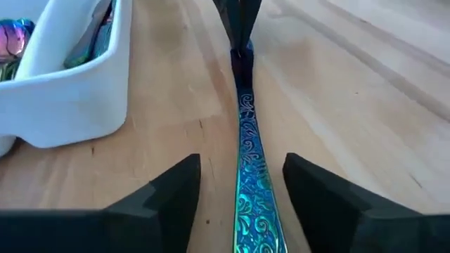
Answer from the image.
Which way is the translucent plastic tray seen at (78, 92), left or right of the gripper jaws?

Left

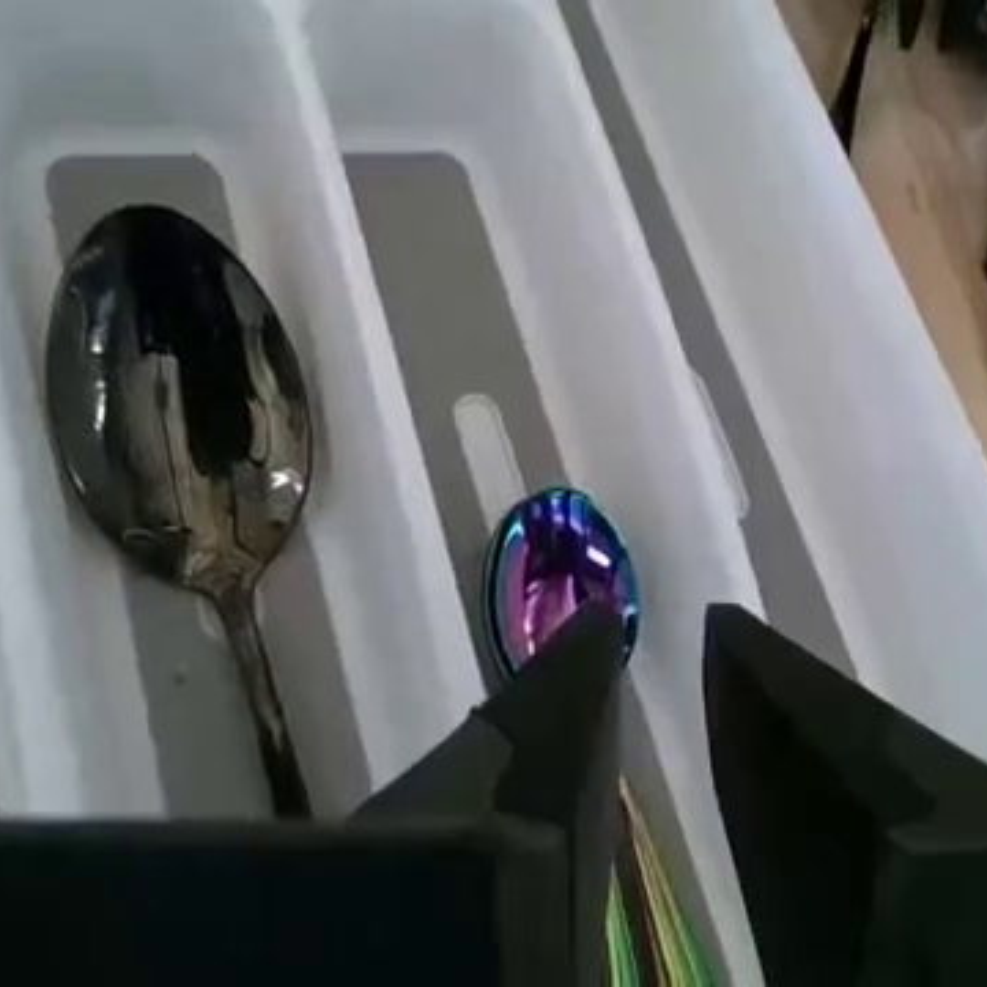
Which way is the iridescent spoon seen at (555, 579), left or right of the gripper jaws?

Left

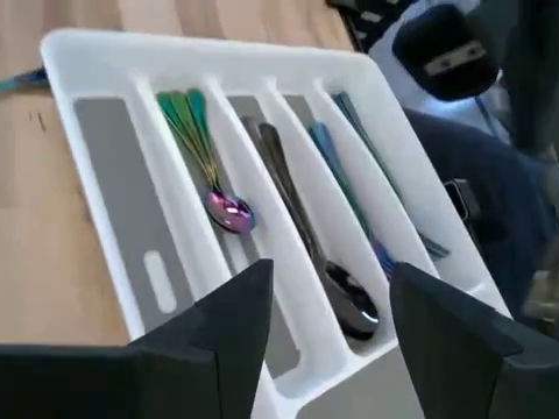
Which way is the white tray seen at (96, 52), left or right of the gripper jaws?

Left

